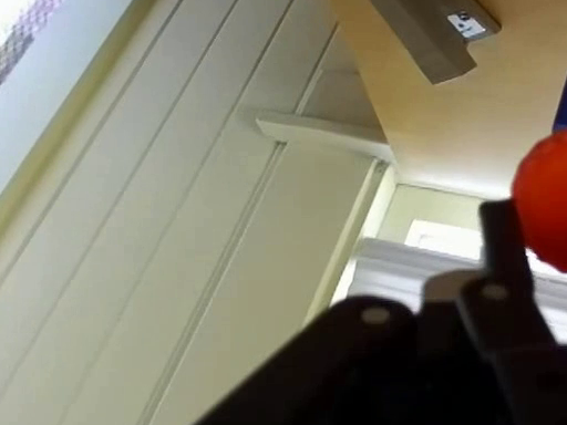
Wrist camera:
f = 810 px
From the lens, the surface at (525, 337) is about 0.11 m away.
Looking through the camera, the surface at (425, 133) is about 0.76 m away.
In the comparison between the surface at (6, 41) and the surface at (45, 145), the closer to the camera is the surface at (45, 145).
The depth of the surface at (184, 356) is 0.87 m.
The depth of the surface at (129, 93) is 1.04 m.
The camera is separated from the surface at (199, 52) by 1.05 m.
